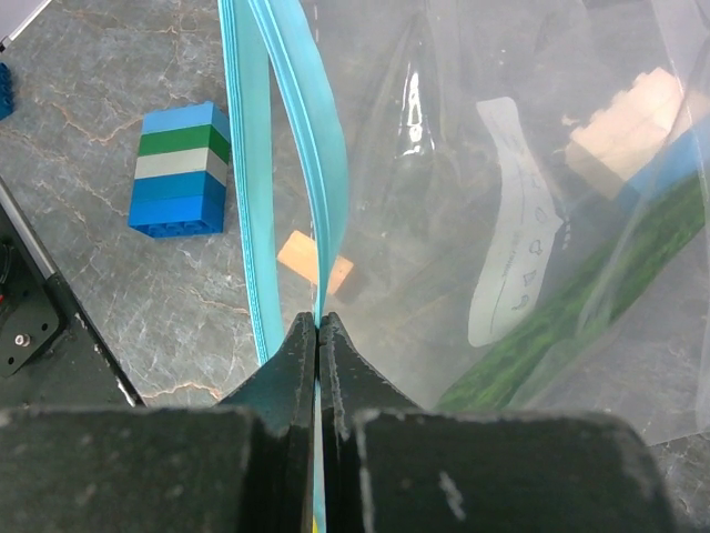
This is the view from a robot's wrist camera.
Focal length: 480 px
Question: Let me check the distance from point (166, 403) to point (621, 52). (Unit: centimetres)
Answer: ~39.6 cm

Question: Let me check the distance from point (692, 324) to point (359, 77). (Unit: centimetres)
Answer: ~27.3 cm

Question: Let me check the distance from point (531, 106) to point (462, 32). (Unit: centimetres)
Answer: ~8.2 cm

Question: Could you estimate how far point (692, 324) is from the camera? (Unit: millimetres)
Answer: ~279 mm

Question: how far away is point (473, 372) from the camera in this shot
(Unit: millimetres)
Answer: ~298 mm

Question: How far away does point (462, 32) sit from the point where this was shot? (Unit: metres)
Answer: ~0.361 m

